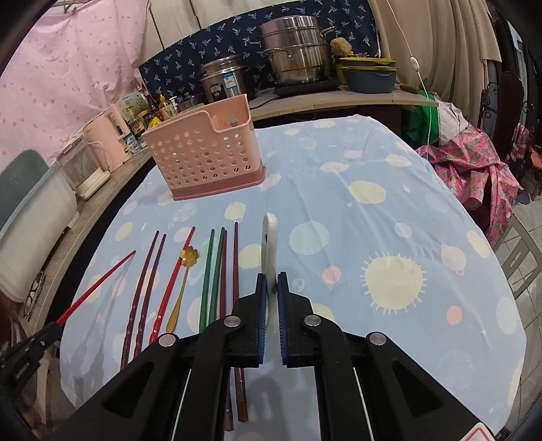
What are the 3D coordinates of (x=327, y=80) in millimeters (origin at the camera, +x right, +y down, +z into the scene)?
(234, -624, 707)

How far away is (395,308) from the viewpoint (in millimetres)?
159

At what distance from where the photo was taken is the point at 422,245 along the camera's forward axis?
193mm

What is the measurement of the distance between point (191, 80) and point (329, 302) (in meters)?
1.40

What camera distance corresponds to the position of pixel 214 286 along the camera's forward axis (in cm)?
22.0

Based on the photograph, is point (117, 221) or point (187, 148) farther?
point (117, 221)

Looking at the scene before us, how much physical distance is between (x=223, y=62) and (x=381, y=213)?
3.133 ft

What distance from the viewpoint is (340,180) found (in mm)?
302

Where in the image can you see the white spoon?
(270, 237)

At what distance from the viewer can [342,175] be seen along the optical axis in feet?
1.02

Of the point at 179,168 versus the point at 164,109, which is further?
the point at 164,109

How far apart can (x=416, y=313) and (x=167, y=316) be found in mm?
263

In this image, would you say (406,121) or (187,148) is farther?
(406,121)

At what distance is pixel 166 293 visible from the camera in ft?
0.74

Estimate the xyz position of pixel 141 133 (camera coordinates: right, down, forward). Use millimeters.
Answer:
(-652, -470, 817)

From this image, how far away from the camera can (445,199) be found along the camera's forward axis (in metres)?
0.23

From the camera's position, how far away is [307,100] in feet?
2.14

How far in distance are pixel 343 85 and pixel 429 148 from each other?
0.49 m
